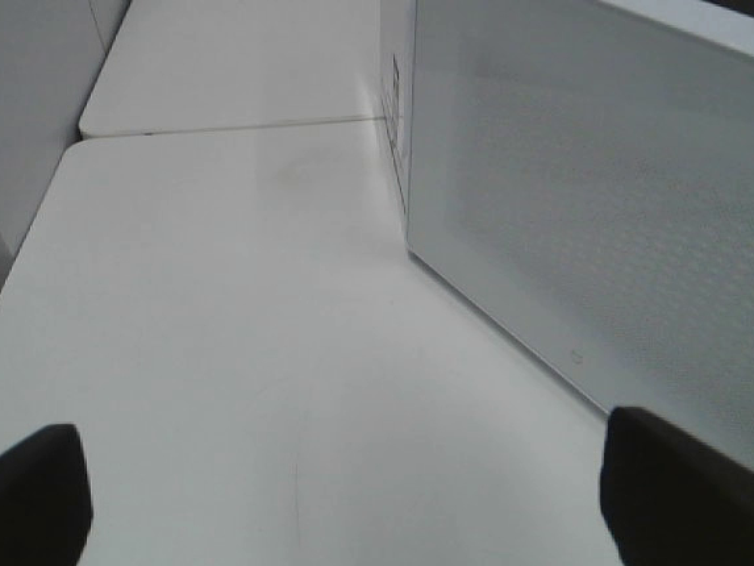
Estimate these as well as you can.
In which direction and by how much should the end effector translate sideways to align with the microwave at pixel (575,138)?
=> Right 0.133 meters
How far in the gripper's pointing direction does the microwave at pixel (575,138) lie beyond the fingertips?
=> 0.257 meters
